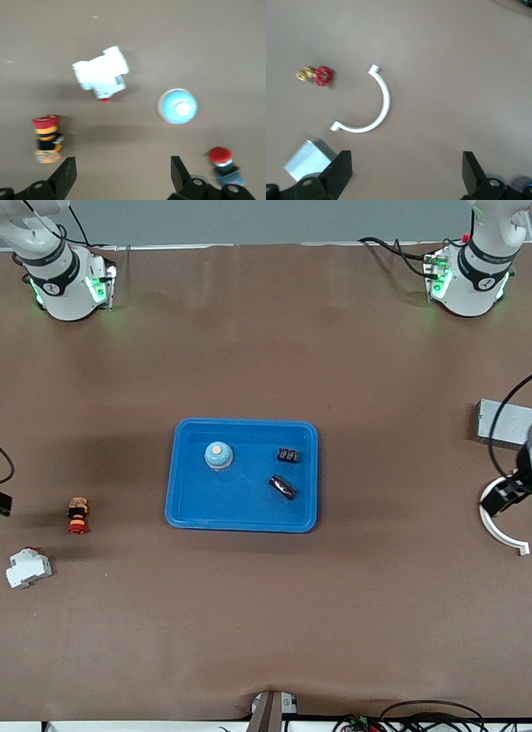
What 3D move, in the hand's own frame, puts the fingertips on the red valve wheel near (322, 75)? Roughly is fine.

left: 23 cm, up: 7 cm, forward: 30 cm

